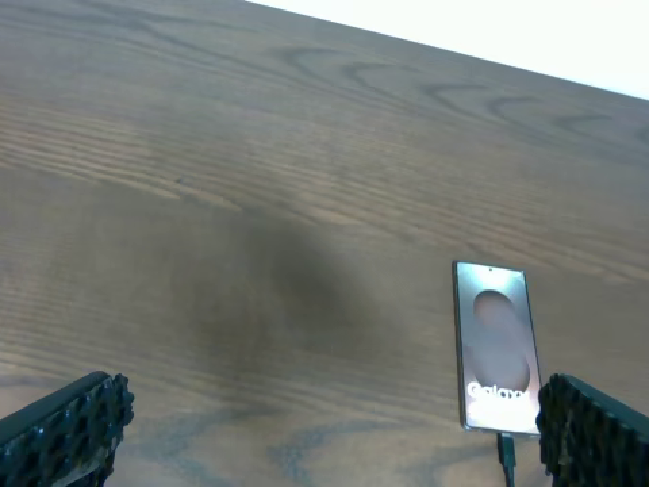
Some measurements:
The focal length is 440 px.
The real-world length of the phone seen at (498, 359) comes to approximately 15.8 centimetres.
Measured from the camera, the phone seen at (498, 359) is 40.3 centimetres away.
